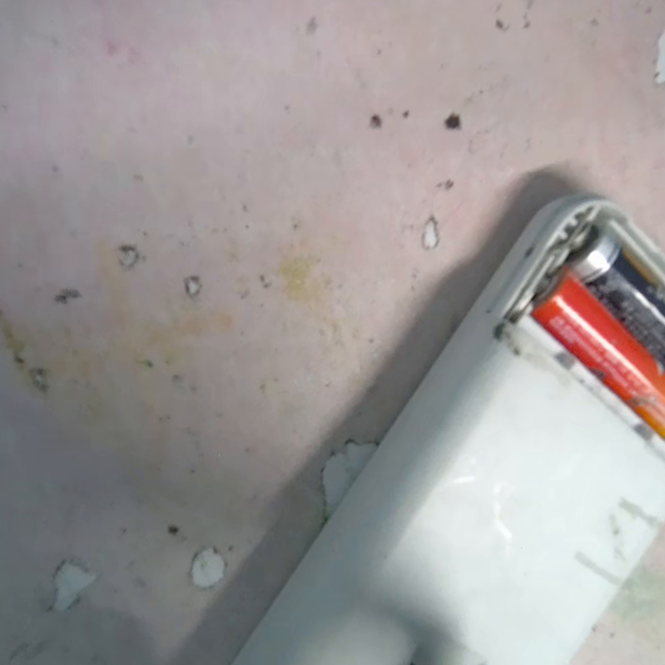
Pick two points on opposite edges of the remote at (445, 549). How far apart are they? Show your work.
Physical size ~ 5.2 cm
Edge pixels: (351, 484), (583, 643)
Size in the image = sqrt((583 - 351)**2 + (643 - 484)**2) = 281 px
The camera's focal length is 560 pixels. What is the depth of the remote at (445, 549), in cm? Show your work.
Depth = focal length * physical size / size in the image = 560 * 5.2 / 281 = 10.4 cm
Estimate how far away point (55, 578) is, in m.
0.097
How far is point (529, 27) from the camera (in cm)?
10.0
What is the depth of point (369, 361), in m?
0.104
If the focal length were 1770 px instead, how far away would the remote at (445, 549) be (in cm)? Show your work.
Depth = focal length * physical size / size in the image = 1770 * 5.2 / 281 = 32.8 cm
